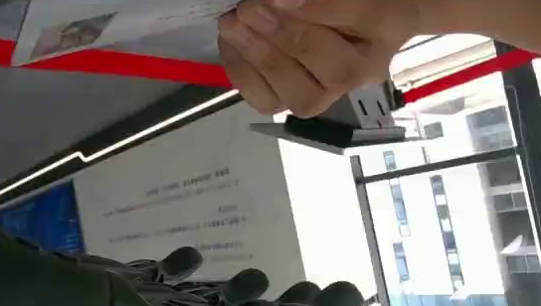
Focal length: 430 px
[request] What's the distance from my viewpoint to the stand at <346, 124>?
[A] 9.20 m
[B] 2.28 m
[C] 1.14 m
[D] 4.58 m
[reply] [C]
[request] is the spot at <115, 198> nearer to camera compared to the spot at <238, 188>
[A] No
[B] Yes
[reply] [A]
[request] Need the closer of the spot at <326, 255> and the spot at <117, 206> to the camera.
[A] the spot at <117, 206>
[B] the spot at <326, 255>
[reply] [B]
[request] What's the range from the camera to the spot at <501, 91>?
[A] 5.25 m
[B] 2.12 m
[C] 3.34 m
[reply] [C]
